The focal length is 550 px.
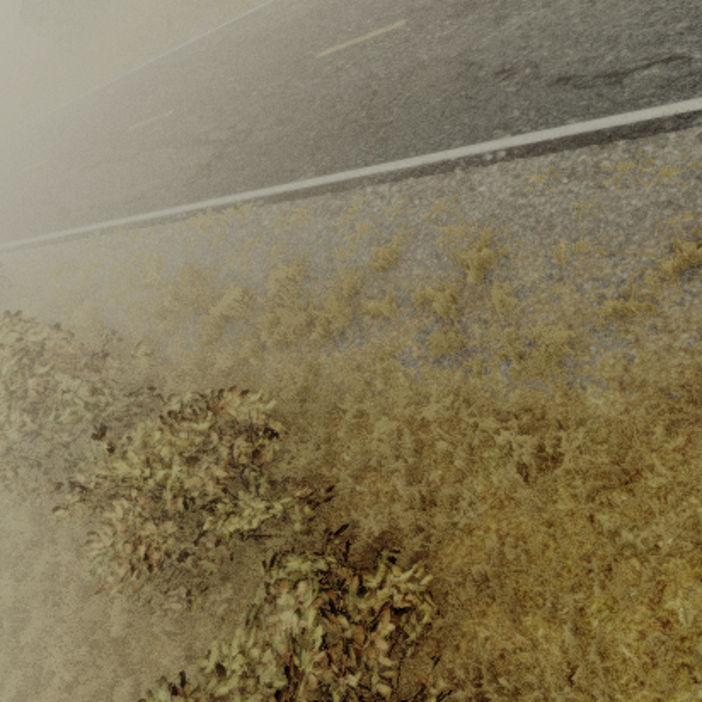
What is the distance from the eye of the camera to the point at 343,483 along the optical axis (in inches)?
279

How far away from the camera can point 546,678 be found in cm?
512

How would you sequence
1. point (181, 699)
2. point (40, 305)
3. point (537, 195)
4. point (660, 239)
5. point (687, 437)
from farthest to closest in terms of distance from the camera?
point (40, 305)
point (537, 195)
point (660, 239)
point (687, 437)
point (181, 699)

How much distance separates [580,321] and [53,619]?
359 inches

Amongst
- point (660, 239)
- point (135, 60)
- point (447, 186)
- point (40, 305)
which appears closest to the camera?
point (660, 239)

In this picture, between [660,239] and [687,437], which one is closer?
[687,437]

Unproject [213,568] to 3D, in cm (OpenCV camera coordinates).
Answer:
(-161, 252, 627)

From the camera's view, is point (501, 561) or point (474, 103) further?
point (474, 103)

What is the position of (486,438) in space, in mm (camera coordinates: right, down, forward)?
(1575, 1032, 6526)

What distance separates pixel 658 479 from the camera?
5.27 meters

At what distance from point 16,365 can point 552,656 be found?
8.08 metres

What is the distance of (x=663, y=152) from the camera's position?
6.85 metres

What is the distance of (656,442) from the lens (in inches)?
223

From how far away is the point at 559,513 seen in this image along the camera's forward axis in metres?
5.69

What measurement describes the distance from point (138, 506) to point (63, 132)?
19568mm

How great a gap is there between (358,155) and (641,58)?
14.4ft

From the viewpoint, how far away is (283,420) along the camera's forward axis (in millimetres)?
7659

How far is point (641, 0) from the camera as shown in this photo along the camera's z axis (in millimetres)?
7796

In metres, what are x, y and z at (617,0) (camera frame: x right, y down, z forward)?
(3.81, -5.04, 8.03)

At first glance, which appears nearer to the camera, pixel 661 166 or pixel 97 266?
pixel 661 166

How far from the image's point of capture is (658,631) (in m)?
5.01

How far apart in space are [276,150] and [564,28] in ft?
18.4

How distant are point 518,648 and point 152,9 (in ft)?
80.5
